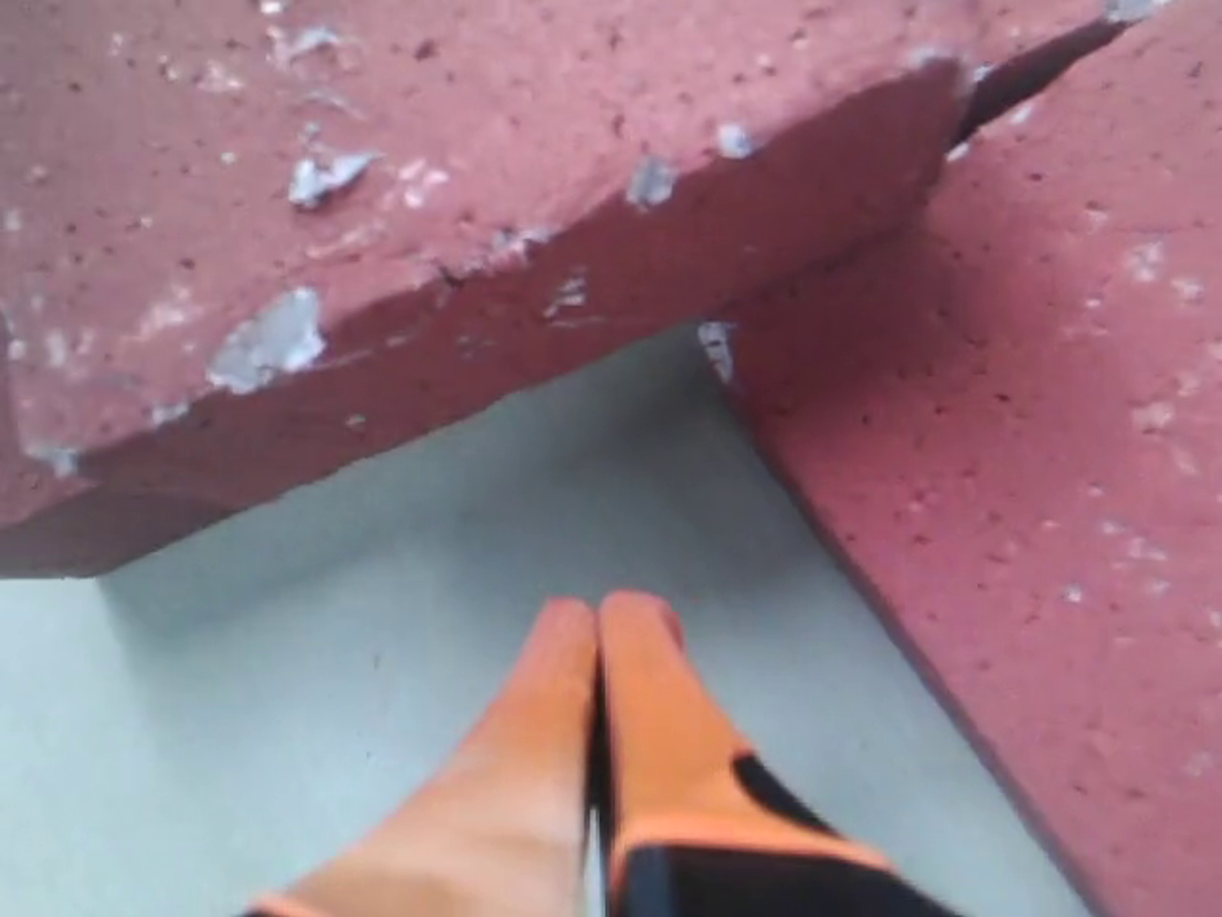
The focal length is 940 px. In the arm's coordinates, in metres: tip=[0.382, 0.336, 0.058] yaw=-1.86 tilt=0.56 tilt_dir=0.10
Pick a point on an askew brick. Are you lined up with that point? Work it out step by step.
Askew brick: at (986, 400)
Where the gripper would land: (680, 632)
Offset right in the picture ≈ 0.052 m
Offset up in the picture ≈ 0.038 m
Picture right, in the arm's axes = (cos(yaw), sin(yaw)) = (cos(-1.86), sin(-1.86)) = (-0.285, -0.958)
Picture up, in the arm's axes = (-sin(yaw), cos(yaw)) = (0.958, -0.285)
Move = offset right · picture right + offset up · picture up = 0.052 · (-0.285, -0.958) + 0.038 · (0.958, -0.285) = (0.022, -0.061) m
Target = tip + move = (0.382, 0.336) + (0.022, -0.061) = (0.404, 0.275) m
Length of the move = √(0.022² + (-0.061)²) = 0.065 m
Lined up (within 0.02 m)? 0.065 ≥ 0.02, so no
